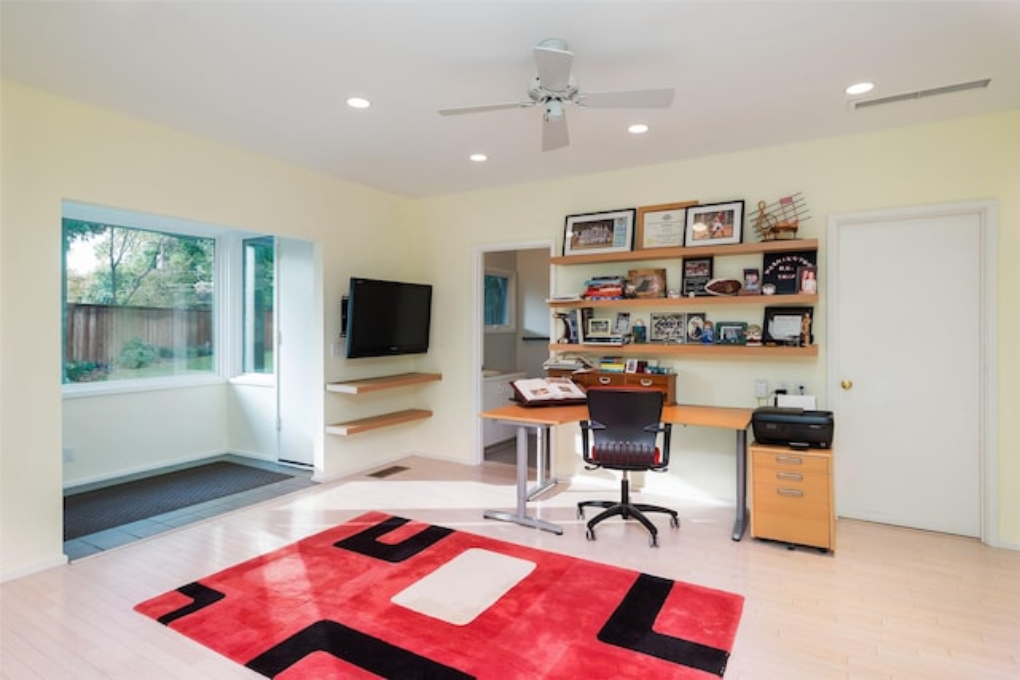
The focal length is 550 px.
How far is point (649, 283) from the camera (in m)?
4.32
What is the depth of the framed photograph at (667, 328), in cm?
432.8
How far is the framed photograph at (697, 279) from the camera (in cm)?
415.2
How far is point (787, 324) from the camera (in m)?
3.85
